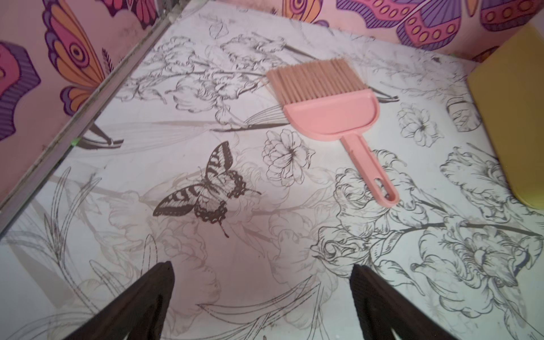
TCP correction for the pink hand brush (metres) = 0.08 to the right, then 0.04 up
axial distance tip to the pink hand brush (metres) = 0.17
